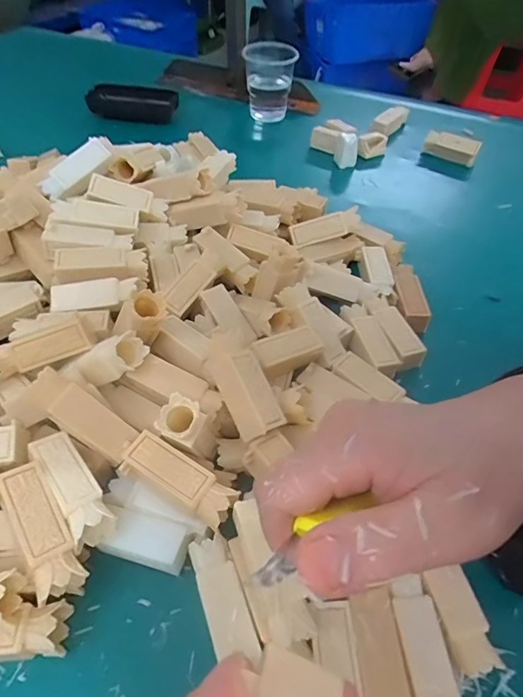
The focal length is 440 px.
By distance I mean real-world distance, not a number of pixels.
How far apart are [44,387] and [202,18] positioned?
2409mm

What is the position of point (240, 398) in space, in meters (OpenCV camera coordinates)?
(-0.011, 0.027, 0.242)

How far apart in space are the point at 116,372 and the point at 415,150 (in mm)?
457

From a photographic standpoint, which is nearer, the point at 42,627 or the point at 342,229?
the point at 42,627

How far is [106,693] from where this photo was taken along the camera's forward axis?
20.0cm

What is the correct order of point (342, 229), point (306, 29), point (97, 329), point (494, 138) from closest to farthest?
point (97, 329), point (342, 229), point (494, 138), point (306, 29)

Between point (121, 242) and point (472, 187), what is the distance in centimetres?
39.4

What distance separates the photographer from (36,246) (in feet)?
1.051

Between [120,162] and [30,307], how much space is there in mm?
145

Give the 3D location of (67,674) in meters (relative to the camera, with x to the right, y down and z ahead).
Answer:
(-0.089, 0.150, 0.205)

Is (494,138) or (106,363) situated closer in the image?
(106,363)

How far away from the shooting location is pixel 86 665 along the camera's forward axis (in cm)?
20.7

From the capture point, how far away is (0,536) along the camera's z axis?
22.4cm

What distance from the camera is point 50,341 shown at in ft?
0.888

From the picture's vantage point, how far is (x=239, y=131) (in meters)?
0.575

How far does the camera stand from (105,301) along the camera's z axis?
0.991ft

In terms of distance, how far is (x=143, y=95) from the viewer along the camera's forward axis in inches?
22.63

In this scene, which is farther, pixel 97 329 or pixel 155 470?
pixel 97 329

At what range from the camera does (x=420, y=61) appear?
158.7 cm

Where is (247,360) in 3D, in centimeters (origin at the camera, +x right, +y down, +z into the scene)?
(-0.8, 0.7, 25.4)

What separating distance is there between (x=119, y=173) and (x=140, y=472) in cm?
26.0

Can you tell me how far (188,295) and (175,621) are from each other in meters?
0.193

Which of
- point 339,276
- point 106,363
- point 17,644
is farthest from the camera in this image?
point 339,276
